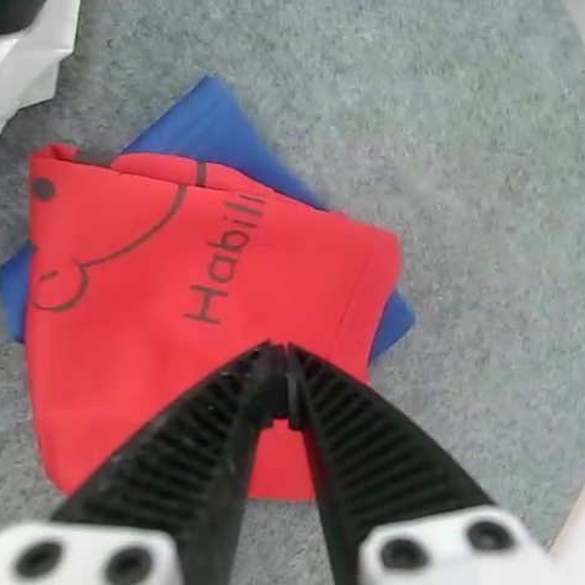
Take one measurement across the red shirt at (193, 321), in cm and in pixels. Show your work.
Actual span ≈ 16.1 cm
Edges: (29, 317), (376, 327)
Span in the image = √((376 - 29)² + (327 - 317)²) = 347 px
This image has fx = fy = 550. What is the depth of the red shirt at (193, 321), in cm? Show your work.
Distance = focal length · actual span / span in the image = 550 · 16.1 / 347 = 25.5 cm
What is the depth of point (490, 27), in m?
0.347
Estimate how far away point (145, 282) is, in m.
0.237
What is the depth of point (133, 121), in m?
0.261
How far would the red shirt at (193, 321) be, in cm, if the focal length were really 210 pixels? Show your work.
Distance = focal length · actual span / span in the image = 210 · 16.1 / 347 = 9.7 cm
